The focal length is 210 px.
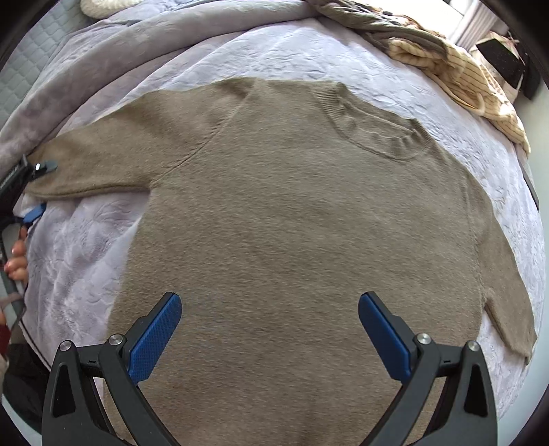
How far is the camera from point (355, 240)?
17.5cm

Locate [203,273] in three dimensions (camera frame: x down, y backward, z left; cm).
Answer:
(3.4, -17.6, 5.9)

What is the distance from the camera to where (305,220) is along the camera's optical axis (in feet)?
0.59

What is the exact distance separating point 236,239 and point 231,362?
0.350 ft

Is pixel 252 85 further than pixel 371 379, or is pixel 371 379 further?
pixel 252 85

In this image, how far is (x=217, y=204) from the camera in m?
0.20

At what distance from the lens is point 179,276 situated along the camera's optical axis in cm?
17.7

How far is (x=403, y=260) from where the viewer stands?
172 mm

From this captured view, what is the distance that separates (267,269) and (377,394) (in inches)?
6.20

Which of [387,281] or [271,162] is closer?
[387,281]

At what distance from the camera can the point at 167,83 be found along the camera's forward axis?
0.26 m

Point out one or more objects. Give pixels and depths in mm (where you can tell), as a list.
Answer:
- pale quilted bed cover (85, 247)
- olive-brown knit sweater (308, 223): 180 mm

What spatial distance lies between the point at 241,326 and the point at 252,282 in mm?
38

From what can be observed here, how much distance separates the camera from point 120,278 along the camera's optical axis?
18.4cm

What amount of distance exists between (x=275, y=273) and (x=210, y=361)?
0.307 feet

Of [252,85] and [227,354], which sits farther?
[252,85]

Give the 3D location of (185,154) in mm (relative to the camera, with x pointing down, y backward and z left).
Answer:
(-92, -218, 99)

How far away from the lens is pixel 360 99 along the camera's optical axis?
0.815 feet
